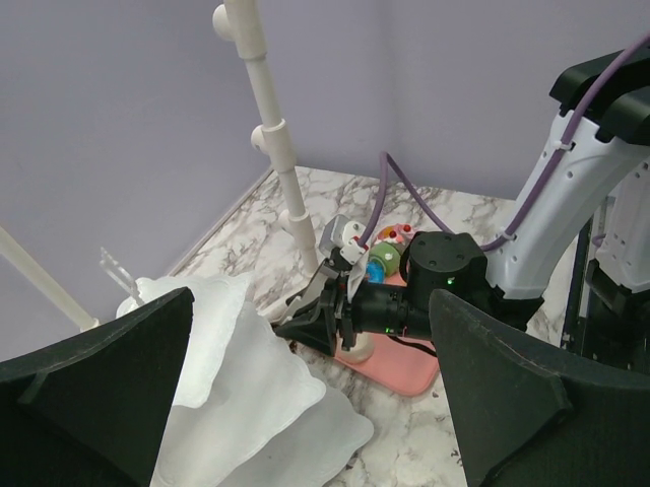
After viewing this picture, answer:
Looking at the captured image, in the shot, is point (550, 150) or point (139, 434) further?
point (550, 150)

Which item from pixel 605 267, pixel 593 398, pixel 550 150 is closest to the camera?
pixel 593 398

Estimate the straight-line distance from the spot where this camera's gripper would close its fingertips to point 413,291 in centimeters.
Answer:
26.4

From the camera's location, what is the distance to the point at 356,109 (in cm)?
88.0

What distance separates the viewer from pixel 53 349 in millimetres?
89

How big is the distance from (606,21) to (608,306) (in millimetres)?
411

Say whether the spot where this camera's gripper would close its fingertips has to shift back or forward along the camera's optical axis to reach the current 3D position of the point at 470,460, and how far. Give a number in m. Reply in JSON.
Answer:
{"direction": "back", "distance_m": 0.041}

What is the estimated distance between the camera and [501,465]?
8.9 centimetres

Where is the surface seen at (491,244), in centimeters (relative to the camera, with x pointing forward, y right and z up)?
(40.2, 16.5, 0.5)

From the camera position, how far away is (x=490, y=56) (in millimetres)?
676

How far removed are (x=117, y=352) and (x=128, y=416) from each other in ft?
0.061

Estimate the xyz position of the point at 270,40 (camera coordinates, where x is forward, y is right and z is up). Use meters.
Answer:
(0.859, -0.125, 0.453)

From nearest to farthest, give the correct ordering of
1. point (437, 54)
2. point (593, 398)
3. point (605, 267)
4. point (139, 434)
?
1. point (593, 398)
2. point (139, 434)
3. point (605, 267)
4. point (437, 54)

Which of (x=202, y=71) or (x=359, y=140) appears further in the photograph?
(x=359, y=140)

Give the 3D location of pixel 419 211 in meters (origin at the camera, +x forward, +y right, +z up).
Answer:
(0.831, 0.191, 0.077)

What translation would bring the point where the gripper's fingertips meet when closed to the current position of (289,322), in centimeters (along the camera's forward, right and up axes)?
(32.5, -3.9, -6.9)

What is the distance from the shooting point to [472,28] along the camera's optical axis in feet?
2.159

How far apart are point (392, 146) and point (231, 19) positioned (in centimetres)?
54.1

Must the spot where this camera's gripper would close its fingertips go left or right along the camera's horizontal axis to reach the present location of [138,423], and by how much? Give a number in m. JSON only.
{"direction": "left", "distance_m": 0.044}

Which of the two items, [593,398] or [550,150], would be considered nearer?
[593,398]

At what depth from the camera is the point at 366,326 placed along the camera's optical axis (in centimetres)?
43.6

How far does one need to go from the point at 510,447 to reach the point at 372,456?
1.594 feet

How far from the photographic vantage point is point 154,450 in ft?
0.383

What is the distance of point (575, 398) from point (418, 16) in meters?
0.764

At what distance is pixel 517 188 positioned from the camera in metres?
0.822

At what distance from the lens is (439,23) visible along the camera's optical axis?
0.678m

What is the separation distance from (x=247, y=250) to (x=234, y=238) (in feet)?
0.186
